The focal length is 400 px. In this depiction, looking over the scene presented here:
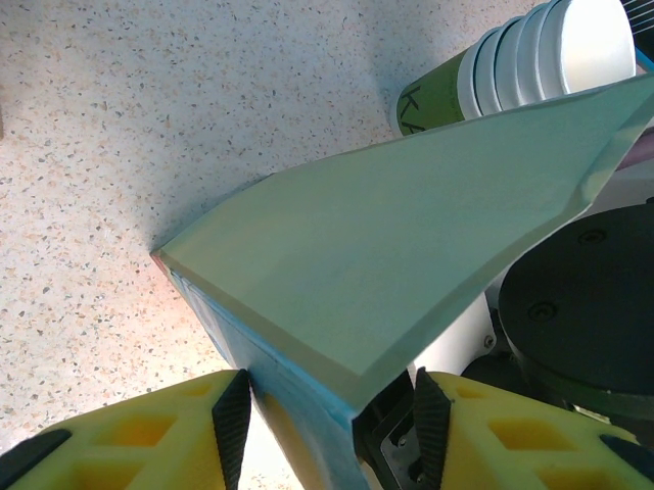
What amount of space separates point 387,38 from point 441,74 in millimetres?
95

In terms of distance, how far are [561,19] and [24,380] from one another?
1.281 feet

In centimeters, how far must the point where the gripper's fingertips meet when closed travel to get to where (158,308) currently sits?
22.7

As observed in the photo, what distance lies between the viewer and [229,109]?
306 mm

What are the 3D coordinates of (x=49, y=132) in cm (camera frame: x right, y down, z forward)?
(-17.6, -7.1, 24.9)

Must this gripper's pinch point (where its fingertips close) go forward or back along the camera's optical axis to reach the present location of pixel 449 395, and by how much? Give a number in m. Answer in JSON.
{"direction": "back", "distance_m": 0.018}

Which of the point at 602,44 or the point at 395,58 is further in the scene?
the point at 395,58

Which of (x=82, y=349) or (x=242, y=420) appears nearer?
(x=242, y=420)

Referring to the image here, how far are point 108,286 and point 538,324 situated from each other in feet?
0.873

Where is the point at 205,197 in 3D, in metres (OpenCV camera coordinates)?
(-0.091, -0.035, 0.299)

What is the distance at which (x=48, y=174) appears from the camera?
250 millimetres

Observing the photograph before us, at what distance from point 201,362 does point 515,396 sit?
0.882 ft

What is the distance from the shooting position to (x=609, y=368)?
72mm

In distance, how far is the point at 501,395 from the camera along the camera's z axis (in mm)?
74

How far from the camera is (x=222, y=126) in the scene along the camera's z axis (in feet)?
0.995

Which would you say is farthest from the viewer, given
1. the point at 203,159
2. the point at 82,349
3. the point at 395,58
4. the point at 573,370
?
the point at 395,58

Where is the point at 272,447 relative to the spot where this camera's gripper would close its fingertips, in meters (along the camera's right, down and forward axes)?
(-0.047, 0.136, 0.238)

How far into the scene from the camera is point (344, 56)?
35.5 cm

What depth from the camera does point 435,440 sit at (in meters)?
0.078

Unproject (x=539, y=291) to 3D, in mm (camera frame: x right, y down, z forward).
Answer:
(51, 11, 95)

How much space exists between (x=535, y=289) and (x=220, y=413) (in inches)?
3.02

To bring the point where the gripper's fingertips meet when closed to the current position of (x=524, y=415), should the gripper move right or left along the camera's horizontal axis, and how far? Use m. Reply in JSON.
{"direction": "right", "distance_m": 0.033}

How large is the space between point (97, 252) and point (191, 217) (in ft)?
0.216

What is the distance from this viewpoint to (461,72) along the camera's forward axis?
0.291 meters

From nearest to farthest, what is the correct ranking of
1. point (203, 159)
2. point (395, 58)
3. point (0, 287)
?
point (0, 287) < point (203, 159) < point (395, 58)

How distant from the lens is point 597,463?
5.5cm

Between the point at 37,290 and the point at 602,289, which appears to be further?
the point at 37,290
